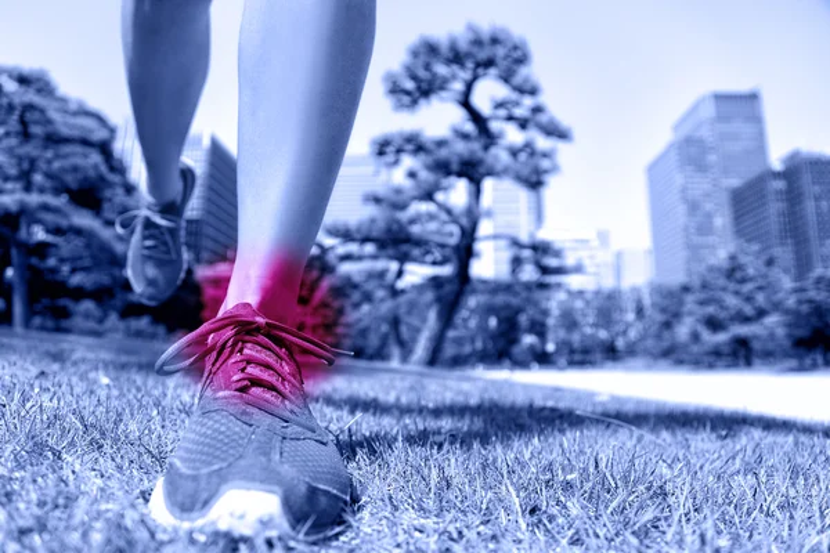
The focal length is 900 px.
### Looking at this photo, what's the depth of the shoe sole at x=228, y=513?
Its depth is about 18 in.

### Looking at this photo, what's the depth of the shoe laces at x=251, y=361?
Its depth is about 22 in.

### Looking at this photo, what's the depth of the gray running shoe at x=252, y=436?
Its depth is about 20 in.

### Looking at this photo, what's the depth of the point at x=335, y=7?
Its depth is about 24 in.

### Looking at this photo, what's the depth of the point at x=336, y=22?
Its depth is about 24 in.

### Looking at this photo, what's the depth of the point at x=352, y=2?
Its depth is about 24 in.

